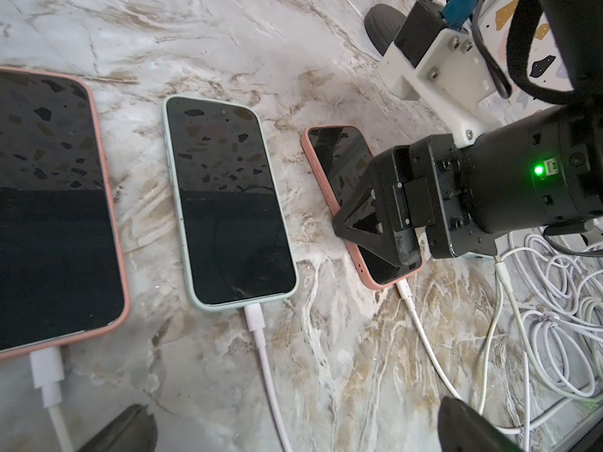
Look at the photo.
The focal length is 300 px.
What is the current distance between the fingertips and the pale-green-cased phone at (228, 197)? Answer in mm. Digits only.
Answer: 141
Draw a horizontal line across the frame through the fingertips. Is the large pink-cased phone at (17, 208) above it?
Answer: yep
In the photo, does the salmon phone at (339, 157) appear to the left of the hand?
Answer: nope
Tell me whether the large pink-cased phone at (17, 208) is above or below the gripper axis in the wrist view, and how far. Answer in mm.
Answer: up: 40
